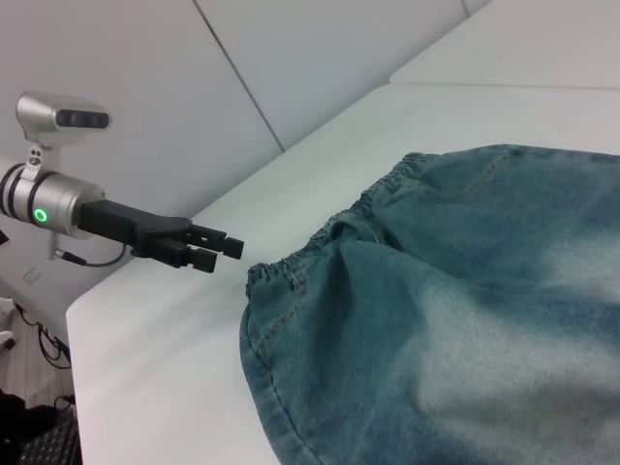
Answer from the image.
Q1. Is the point at [380, 322] or is the point at [284, 113] the farther one from the camera?
Options: the point at [284, 113] | the point at [380, 322]
A1. the point at [284, 113]

Q2. Can you estimate how far the point at [212, 432] is from the point at [380, 322]?
Options: 0.058 metres | 0.248 metres | 0.153 metres | 0.094 metres
A2. 0.153 metres

Q3. Depth order question: does the point at [355, 232] come after the point at [127, 355] going away from the camera?
Options: No | Yes
A3. No

Q4. Is the point at [253, 334] less than 0.7 metres out from the lens?
Options: Yes | No
A4. Yes

